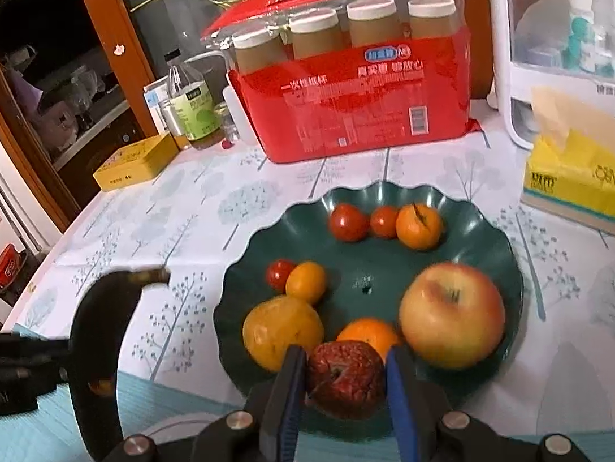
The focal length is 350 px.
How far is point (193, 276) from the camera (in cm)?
34.7
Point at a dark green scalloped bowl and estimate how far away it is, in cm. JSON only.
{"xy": [371, 274], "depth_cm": 29.0}
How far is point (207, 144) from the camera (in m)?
0.579
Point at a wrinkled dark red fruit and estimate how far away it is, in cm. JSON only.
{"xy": [345, 373], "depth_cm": 11.3}
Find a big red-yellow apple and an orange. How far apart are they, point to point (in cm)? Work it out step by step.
Big red-yellow apple: pixel (452, 307), depth ≈ 18.8 cm
Orange: pixel (418, 225), depth ≈ 27.6 cm
Offset across the image ≈ 5.6 cm
Depth offset = 27.6 - 18.8 = 8.8 cm
Distance = √(offset across the image² + depth offset²) = √(5.6² + 8.8²) = 10.4 cm
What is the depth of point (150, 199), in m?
0.506
